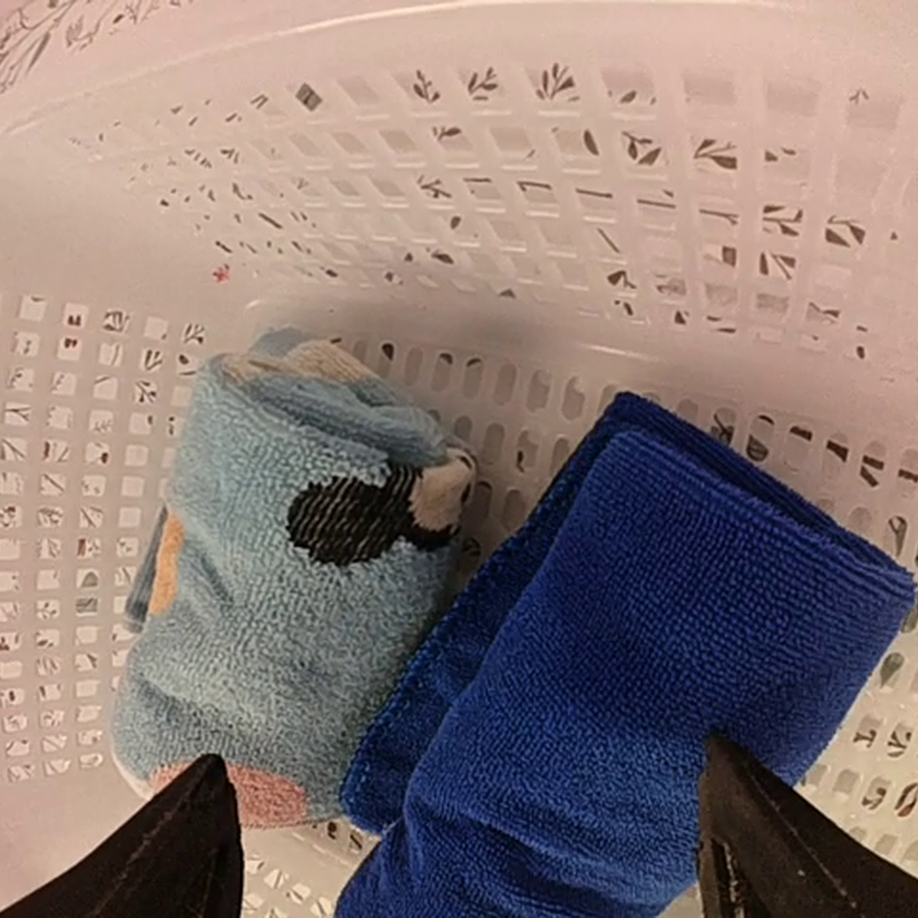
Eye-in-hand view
* **planar gripper move to the layered blue cloth located at (693, 603):** right 1.5 inches / up 0.9 inches
* **TCP correction for the towel located at (289, 584):** left 1.4 inches / up 0.3 inches
* **the layered blue cloth located at (693, 603) z distance from camera:** 4.0 inches
* **fingertip plane to the towel located at (289, 584):** 1.7 inches
